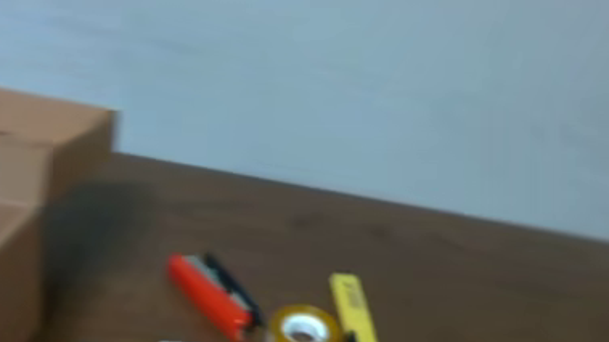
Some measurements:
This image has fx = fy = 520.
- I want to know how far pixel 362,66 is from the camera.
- 61.2 cm
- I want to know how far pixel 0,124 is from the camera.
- 46.6 cm
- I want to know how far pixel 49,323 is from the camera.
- 39.6 cm
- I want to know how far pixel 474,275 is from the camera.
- 55.6 cm
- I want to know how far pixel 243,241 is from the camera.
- 53.8 cm
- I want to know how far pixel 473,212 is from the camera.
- 68.4 cm
